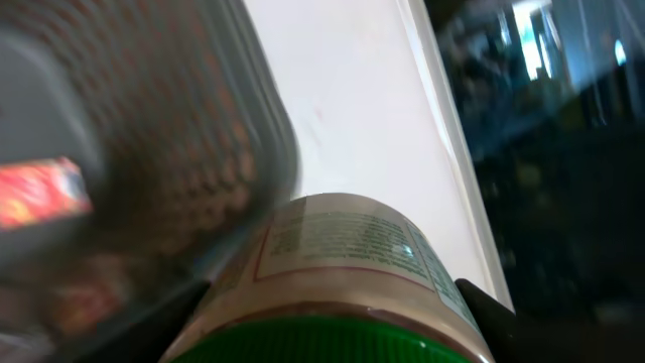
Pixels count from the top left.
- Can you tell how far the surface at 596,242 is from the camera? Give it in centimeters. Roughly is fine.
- About 224 cm
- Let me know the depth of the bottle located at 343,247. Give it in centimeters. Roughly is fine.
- About 8 cm
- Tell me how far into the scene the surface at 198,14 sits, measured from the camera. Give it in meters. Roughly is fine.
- About 0.29 m
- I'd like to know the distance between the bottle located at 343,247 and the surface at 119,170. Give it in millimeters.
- About 401 mm
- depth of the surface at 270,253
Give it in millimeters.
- About 77 mm
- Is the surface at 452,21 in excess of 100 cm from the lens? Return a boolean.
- False
